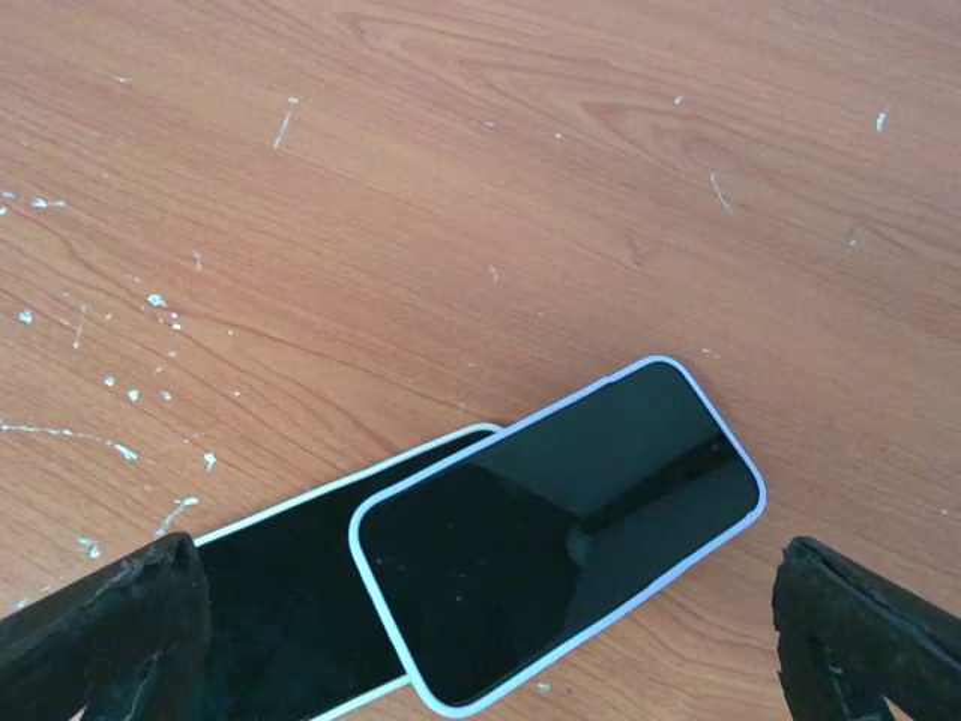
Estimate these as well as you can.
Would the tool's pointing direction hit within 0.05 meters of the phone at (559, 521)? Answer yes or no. No
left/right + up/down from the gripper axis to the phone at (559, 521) Right: 2.5 centimeters / down: 7.5 centimeters
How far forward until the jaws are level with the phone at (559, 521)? 8.9 centimeters
